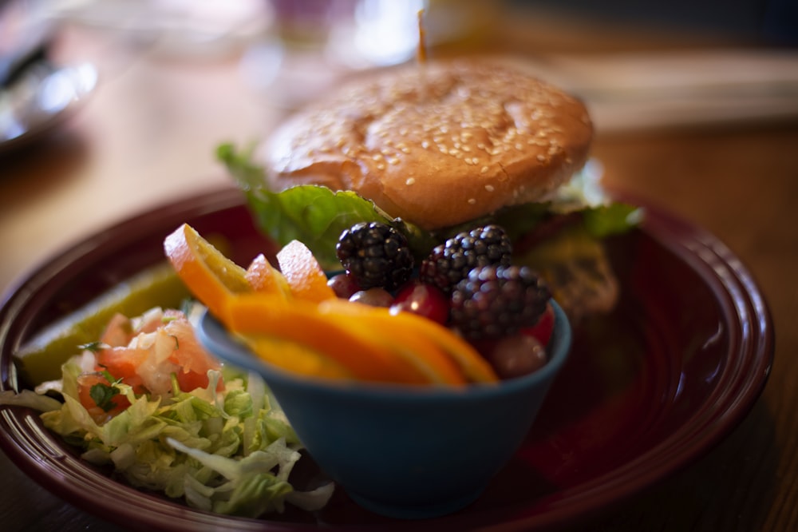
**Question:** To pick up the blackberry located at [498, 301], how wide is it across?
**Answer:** 1.8 cm

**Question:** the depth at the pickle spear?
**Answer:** 37.5 cm

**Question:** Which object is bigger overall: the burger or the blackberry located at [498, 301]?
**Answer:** the burger

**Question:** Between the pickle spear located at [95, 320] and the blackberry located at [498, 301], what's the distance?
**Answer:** 15.7 cm

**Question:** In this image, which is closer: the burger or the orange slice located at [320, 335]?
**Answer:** the orange slice

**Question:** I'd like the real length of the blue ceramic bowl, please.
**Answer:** 8.6 cm

